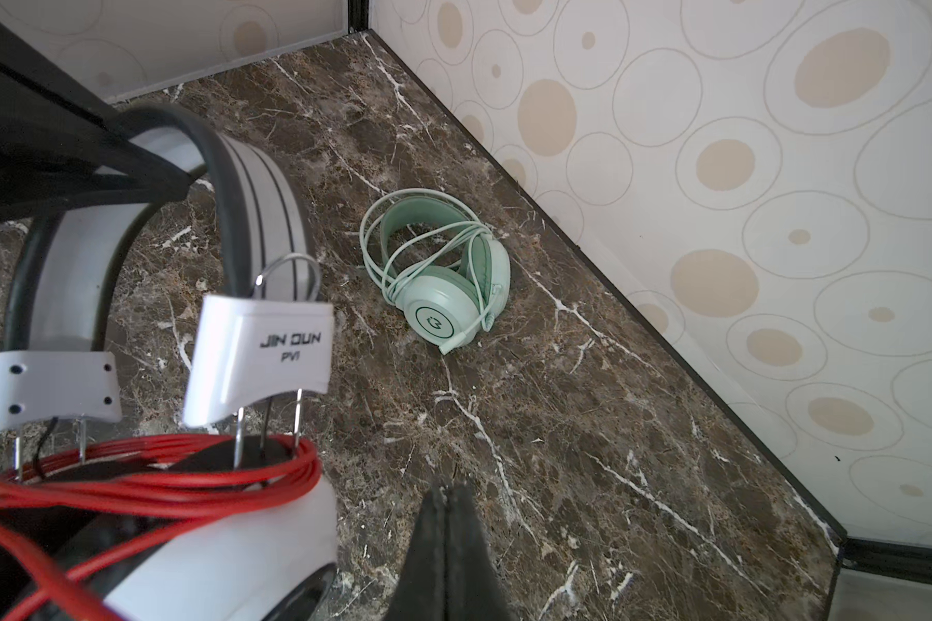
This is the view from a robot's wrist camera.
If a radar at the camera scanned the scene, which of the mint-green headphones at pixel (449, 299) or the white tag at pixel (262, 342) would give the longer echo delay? The mint-green headphones.
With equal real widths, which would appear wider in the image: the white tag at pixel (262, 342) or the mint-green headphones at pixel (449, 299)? The white tag.
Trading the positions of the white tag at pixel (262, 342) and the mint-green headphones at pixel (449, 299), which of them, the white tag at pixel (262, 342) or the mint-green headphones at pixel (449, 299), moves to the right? The white tag.
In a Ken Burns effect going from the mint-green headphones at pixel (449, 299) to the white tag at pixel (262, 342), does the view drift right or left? Left.
